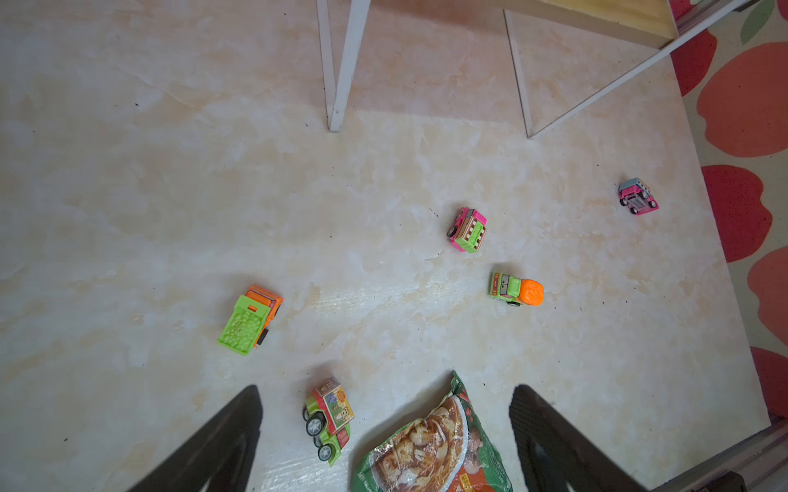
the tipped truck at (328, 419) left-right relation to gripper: left
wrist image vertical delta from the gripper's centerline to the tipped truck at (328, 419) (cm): 13.6 down
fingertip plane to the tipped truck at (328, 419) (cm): 7.9
